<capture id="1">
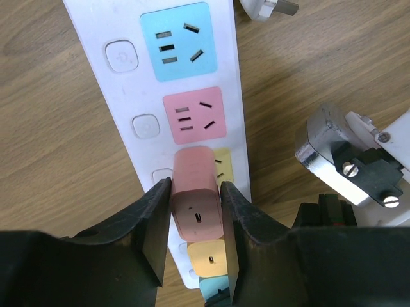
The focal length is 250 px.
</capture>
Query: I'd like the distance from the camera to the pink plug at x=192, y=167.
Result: Somewhere near 5.7 inches.
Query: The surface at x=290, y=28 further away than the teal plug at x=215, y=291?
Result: no
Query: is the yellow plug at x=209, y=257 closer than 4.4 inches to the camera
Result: no
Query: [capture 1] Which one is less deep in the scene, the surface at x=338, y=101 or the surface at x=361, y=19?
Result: Pretty sure it's the surface at x=361, y=19.
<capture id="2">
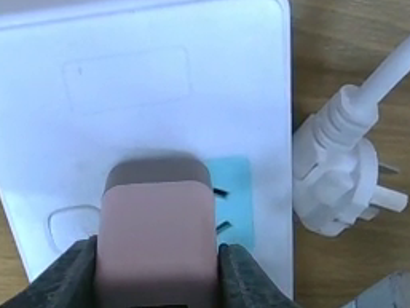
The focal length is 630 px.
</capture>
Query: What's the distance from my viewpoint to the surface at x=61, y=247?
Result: I'd estimate 6.5 inches.
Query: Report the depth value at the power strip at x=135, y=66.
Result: Depth: 5.6 inches.
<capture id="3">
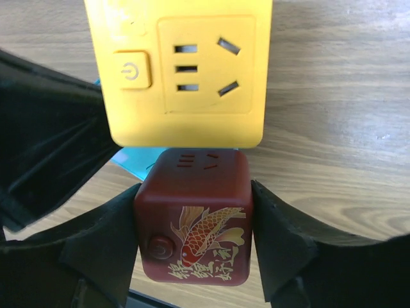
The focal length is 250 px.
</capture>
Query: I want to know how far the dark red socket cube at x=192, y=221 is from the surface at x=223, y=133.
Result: approx 1.6 inches
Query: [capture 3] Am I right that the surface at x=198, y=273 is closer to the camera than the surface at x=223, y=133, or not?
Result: no
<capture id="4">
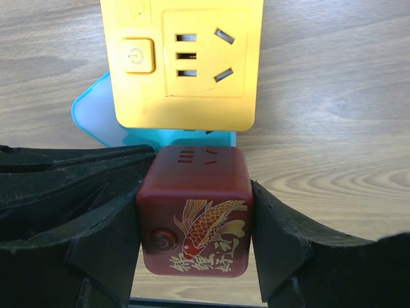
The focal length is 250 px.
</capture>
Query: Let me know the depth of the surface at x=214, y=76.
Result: Maybe 4.3 inches.
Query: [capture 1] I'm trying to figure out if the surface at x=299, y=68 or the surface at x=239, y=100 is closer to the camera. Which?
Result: The surface at x=239, y=100 is the nearer one.
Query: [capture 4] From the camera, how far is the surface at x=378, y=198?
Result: Depth: 8.9 inches.
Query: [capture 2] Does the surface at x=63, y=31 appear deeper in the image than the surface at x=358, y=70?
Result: no
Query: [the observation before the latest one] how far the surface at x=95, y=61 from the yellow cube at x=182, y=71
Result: Close to 5.8 inches.
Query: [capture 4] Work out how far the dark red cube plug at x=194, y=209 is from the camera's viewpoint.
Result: The dark red cube plug at x=194, y=209 sits about 4.6 inches away.
